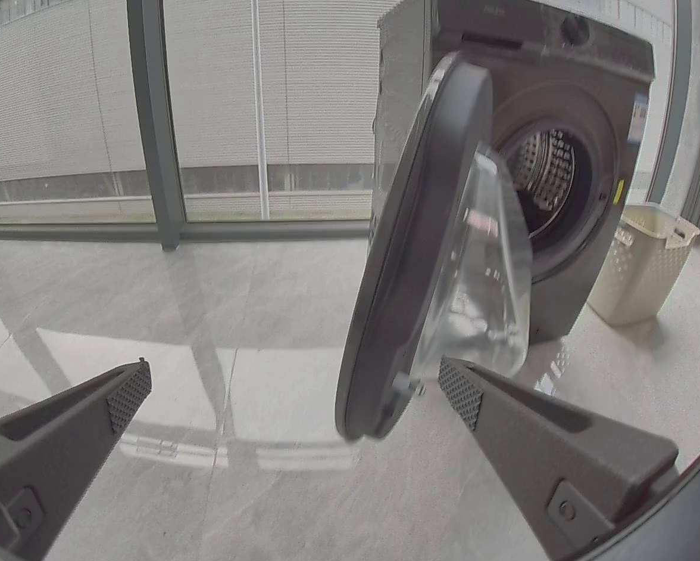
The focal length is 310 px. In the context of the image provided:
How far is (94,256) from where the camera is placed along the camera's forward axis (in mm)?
1078

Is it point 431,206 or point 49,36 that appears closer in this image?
point 431,206

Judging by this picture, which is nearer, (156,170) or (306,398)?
(306,398)

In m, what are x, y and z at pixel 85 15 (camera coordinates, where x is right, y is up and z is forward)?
(-1.026, 1.014, 0.628)

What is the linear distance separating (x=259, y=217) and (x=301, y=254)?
0.291m

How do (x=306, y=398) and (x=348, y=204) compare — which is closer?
(x=306, y=398)

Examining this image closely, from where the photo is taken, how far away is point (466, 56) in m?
0.413

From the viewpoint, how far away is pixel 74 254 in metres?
1.060

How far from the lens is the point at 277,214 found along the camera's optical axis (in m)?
1.339

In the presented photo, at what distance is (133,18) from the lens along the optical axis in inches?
24.70

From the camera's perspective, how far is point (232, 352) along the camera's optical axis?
2.651 ft

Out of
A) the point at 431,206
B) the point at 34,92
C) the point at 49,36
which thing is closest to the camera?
the point at 431,206

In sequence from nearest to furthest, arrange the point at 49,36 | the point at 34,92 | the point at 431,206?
the point at 431,206 → the point at 49,36 → the point at 34,92

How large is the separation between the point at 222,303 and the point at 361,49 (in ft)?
3.498

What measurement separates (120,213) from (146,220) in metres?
0.143

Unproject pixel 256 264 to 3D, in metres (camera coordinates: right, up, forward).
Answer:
(-0.357, 0.054, 1.160)

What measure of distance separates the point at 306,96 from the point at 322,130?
0.504 feet

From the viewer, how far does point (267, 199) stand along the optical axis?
129.0 centimetres

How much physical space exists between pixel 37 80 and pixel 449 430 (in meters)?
1.968

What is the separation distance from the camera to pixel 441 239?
7.89 inches

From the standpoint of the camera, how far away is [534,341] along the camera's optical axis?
880mm

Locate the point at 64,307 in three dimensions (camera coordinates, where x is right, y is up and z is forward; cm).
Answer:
(-97.6, -15.2, 81.1)

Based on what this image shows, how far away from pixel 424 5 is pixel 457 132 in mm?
396
